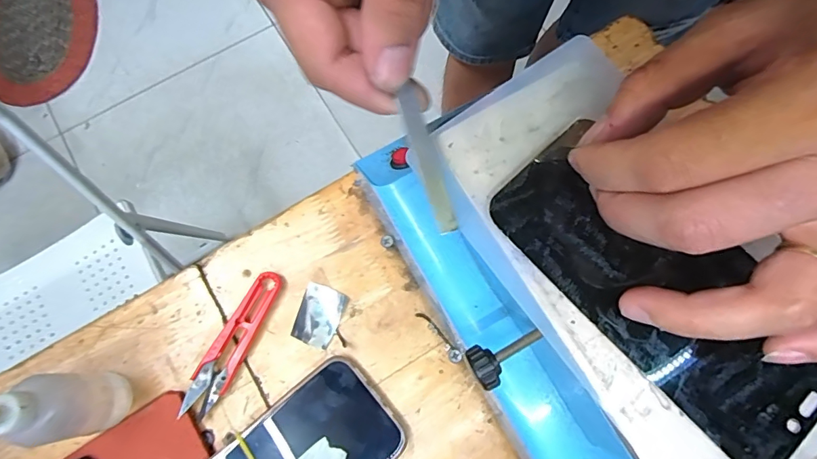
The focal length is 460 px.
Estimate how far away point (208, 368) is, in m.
0.30
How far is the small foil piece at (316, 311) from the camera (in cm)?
31.2
